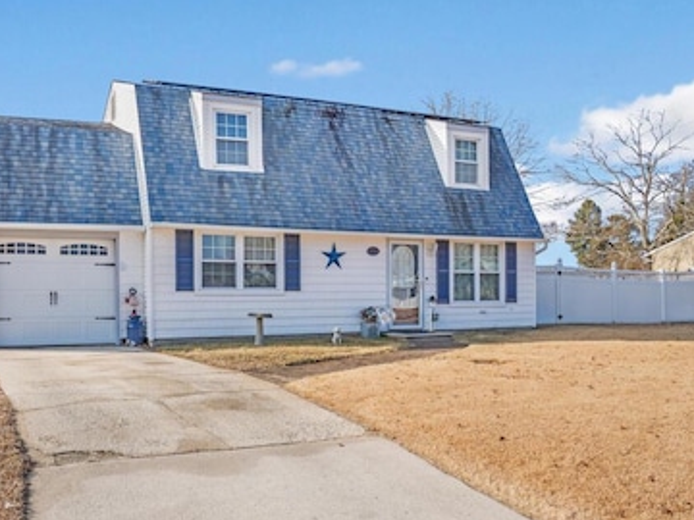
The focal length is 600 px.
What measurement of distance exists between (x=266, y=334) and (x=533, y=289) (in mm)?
7924

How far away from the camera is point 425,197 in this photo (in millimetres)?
15786

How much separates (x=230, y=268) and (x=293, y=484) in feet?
31.0

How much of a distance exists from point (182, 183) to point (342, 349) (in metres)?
5.07

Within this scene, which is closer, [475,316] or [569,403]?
[569,403]

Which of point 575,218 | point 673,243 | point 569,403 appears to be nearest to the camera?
point 569,403

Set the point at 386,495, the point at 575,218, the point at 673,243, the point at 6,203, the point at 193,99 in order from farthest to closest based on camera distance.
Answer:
the point at 575,218 → the point at 673,243 → the point at 193,99 → the point at 6,203 → the point at 386,495

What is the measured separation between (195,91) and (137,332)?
5.73 metres

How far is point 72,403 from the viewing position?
597 centimetres

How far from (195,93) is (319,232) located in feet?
14.0

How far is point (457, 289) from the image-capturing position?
633 inches

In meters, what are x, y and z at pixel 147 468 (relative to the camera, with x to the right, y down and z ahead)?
(-1.51, 1.58, 4.26)

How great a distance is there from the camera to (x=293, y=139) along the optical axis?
585 inches

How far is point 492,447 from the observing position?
5073mm

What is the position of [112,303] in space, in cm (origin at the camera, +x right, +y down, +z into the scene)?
(-511, 93, 1244)

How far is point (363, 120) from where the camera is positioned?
16284mm

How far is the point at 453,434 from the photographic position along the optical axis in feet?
17.7

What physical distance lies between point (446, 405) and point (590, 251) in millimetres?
39147

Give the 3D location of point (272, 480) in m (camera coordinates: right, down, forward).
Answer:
(-0.54, 1.61, 4.23)

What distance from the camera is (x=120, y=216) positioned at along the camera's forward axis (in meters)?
12.3

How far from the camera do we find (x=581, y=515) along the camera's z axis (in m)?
3.88

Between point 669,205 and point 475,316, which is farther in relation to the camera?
point 669,205

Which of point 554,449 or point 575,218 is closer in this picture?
point 554,449
